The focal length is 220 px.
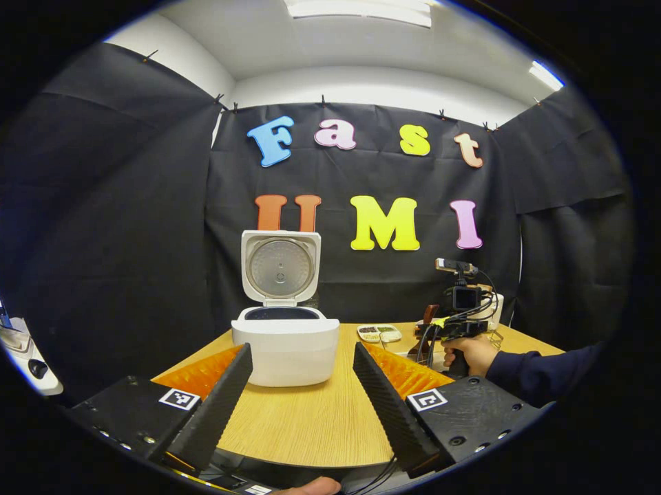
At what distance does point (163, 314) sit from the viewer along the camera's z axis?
2.159 feet

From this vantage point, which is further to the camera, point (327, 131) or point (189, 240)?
point (327, 131)

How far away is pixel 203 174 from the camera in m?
0.893

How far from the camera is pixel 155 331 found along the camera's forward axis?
60.5 cm

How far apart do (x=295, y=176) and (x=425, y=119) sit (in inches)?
36.07

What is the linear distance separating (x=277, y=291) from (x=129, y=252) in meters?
0.570

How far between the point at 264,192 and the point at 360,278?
0.645 metres

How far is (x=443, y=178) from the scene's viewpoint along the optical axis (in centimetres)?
101.1

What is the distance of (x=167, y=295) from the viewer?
2.278ft

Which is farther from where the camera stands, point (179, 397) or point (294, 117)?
point (294, 117)

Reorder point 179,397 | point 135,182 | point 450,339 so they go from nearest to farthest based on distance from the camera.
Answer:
1. point 179,397
2. point 450,339
3. point 135,182

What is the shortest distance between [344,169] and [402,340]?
0.887 meters

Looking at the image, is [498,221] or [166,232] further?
[498,221]

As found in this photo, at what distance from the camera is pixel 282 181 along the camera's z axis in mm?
999

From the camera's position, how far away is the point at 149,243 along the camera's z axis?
0.622 m

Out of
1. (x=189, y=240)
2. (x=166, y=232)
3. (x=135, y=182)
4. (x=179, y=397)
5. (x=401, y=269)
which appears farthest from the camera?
(x=401, y=269)

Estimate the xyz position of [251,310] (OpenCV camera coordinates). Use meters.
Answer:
(-0.213, 0.197, 0.552)

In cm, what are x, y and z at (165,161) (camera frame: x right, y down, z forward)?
(-67.6, -41.6, 66.1)

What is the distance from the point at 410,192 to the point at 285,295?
819 millimetres

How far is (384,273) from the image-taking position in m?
0.991

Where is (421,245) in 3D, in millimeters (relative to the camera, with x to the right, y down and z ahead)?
(441, -11, 999)

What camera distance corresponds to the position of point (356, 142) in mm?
1034

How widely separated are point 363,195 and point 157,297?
1040 millimetres
